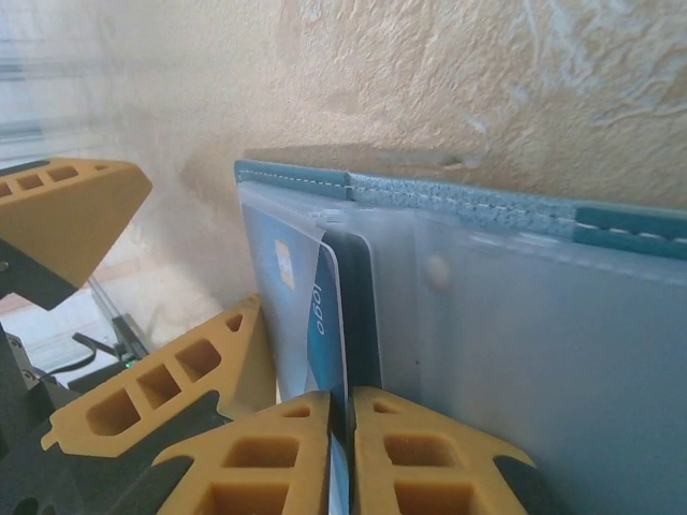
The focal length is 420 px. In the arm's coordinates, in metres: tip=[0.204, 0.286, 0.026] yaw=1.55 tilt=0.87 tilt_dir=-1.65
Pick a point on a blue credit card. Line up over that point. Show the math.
Blue credit card: at (322, 322)
Where the gripper would land: (396, 375)
Offset right in the picture ≈ -0.009 m
Offset up in the picture ≈ 0.017 m
Picture right, in the arm's axes = (cos(yaw), sin(yaw)) = (cos(1.55), sin(1.55)) = (0.021, 1.000)
Picture up, in the arm's axes = (-sin(yaw), cos(yaw)) = (-1.000, 0.021)
Move = offset right × picture right + offset up × picture up = -0.009 × (0.021, 1.000) + 0.017 × (-1.000, 0.021) = (-0.017, -0.009) m
Goal = tip + move = (0.204, 0.286) + (-0.017, -0.009) = (0.187, 0.277) m
Distance to move = √((-0.017)² + (-0.009)²) = 0.019 m
Lined up already (within 0.02 m)? 0.019 < 0.02, so yes
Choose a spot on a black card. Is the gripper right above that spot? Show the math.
Black card: at (362, 290)
Where the gripper would land: (396, 375)
Offset right in the picture ≈ -0.002 m
Offset up in the picture ≈ 0.027 m
Picture right, in the arm's axes = (cos(yaw), sin(yaw)) = (cos(1.55), sin(1.55)) = (0.021, 1.000)
Picture up, in the arm's axes = (-sin(yaw), cos(yaw)) = (-1.000, 0.021)
Move = offset right × picture right + offset up × picture up = -0.002 × (0.021, 1.000) + 0.027 × (-1.000, 0.021) = (-0.027, -0.001) m
Goal = tip + move = (0.204, 0.286) + (-0.027, -0.001) = (0.177, 0.285) m
Distance to move = √((-0.027)² + (-0.001)²) = 0.027 m
Lined up (within 0.02 m)? 0.027 ≥ 0.02, so no
